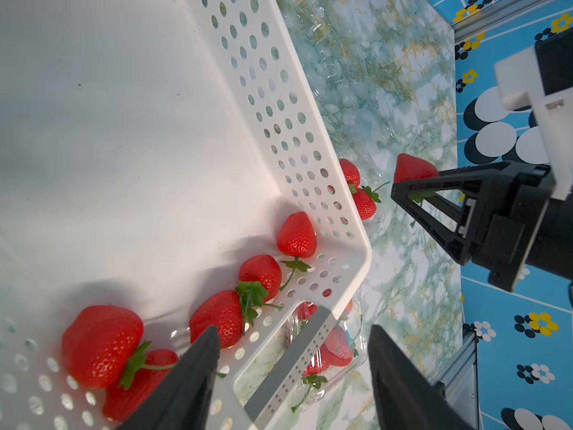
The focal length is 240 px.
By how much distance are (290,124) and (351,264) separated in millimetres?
125

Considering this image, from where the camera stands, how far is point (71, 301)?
0.160 metres

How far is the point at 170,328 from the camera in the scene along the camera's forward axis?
0.196m

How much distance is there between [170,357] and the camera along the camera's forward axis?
0.585ft

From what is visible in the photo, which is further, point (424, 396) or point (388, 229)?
point (388, 229)

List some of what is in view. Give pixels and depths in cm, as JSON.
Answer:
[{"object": "basket berries", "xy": [101, 342], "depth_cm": 15.0}]

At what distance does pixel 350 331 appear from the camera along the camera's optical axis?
1.101ft

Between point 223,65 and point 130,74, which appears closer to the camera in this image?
point 130,74

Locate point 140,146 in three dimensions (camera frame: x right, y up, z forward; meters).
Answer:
(-0.108, 0.049, 0.178)

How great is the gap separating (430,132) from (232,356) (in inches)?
20.10

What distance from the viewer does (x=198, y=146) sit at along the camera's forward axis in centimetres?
20.4

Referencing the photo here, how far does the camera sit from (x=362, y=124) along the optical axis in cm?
34.2

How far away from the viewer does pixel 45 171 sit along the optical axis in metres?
0.149

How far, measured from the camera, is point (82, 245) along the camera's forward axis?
0.530 ft

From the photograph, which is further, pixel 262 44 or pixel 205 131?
pixel 205 131

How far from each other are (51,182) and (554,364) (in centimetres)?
88.7

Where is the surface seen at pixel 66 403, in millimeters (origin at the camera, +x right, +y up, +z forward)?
(-122, -97, 140)

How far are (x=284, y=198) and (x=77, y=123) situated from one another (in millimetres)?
173
